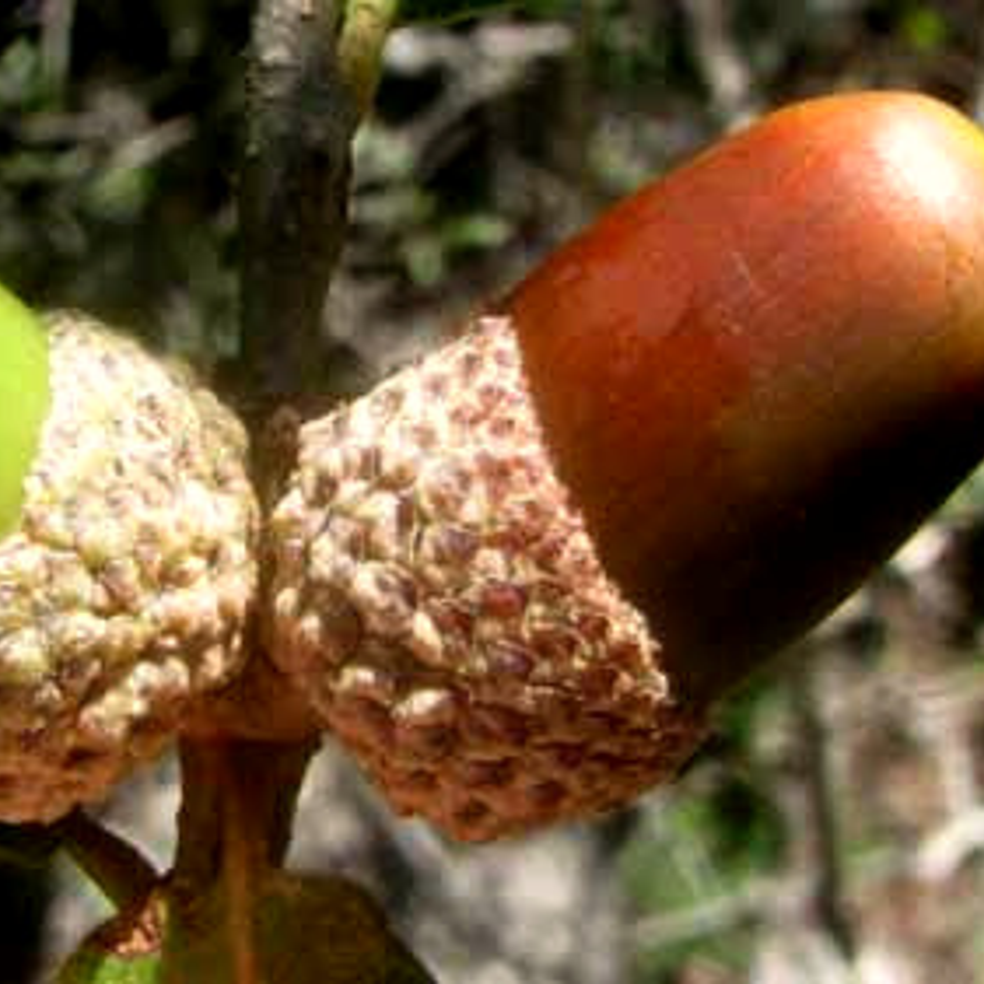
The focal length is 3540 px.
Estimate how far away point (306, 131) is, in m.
0.090
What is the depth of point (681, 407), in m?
0.083
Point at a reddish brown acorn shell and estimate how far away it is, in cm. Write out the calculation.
Position in the image: (789, 358)
Opposite edges: (614, 576), (971, 127)
Apparent span = sqrt((971 - 614)^2 + (576 - 127)^2) = 574 px
True span ≈ 1.3 cm
Distance from the camera = focal length * true span / apparent span = 3540 * 1.3 / 574 = 8.0 cm
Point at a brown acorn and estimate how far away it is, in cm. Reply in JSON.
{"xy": [663, 456], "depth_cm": 8.4}
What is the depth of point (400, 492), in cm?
8.7
